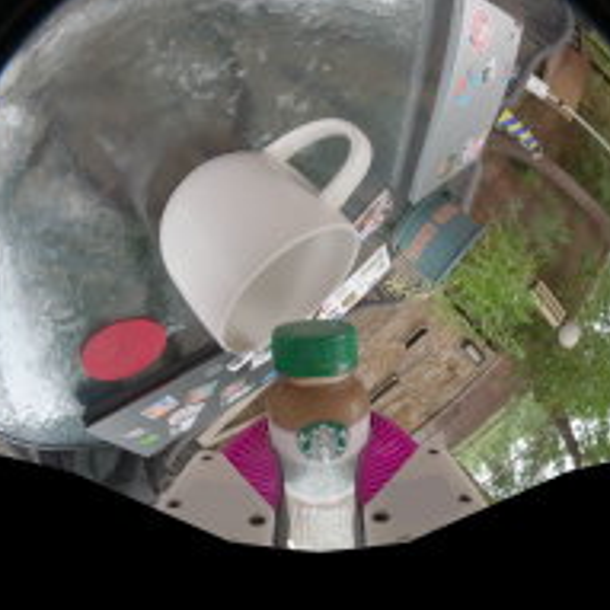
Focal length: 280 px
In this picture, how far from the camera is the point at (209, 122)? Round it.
5 inches

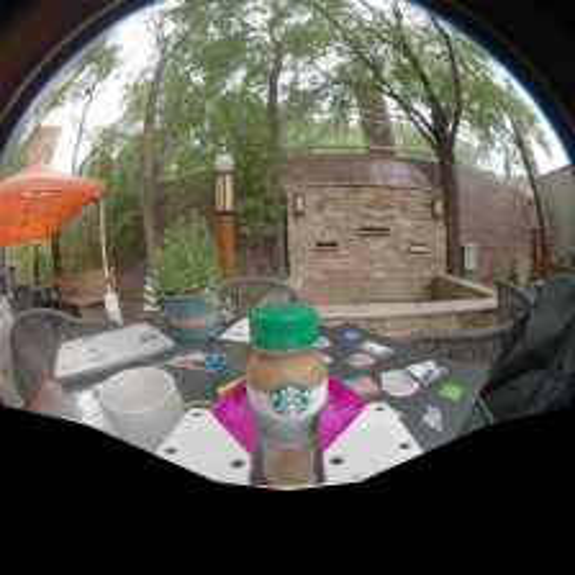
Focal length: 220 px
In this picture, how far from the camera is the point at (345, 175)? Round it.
121 inches

